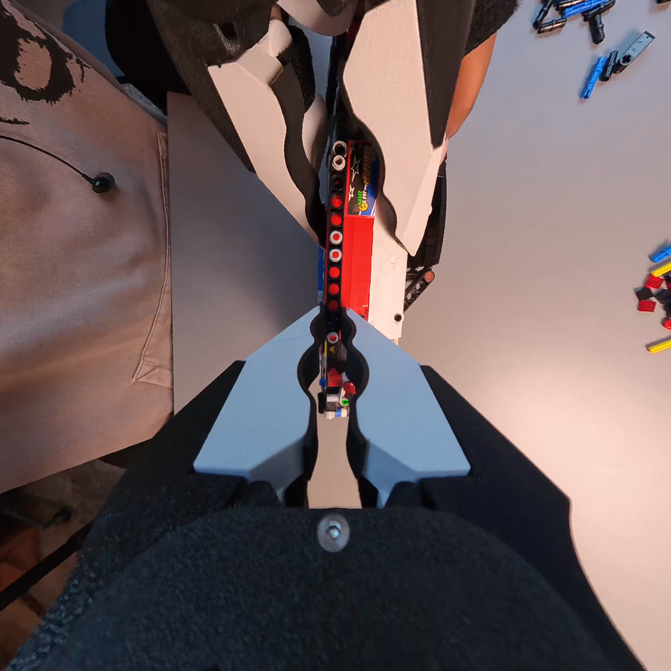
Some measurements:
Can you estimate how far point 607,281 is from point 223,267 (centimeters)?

Estimated: 33.4cm.

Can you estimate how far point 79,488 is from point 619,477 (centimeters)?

Estimated: 201.0cm.

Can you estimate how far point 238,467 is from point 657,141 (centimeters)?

Estimated: 32.7cm.

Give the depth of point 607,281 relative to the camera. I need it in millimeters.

I'd say 216mm.

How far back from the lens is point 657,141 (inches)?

7.8in from the camera.

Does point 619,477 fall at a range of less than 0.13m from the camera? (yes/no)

no

